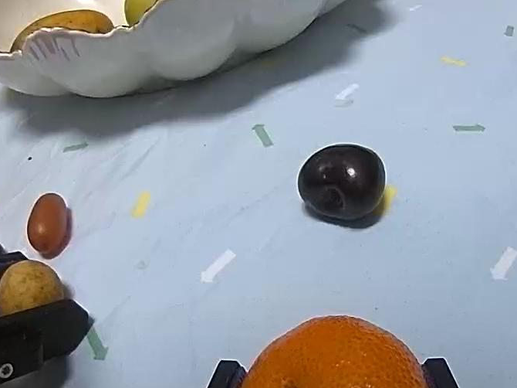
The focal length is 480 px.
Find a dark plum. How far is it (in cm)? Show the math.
Location: (342, 183)
Edge pixels: (298, 175), (383, 192)
Apparent span = √((383 − 298)² + (192 − 175)²) = 87 px
Physical span ≈ 3.0 cm
Distance = focal length × physical span / apparent span = 480 × 3.0 / 87 = 16.6 cm
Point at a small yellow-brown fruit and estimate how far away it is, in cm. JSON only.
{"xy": [29, 287], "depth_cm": 13.5}
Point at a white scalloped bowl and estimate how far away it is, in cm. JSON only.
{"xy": [184, 48], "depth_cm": 18.6}
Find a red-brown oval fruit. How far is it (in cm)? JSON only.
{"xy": [48, 223], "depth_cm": 16.5}
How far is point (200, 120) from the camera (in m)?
0.21
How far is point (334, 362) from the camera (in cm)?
9.3
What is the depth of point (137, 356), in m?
0.14
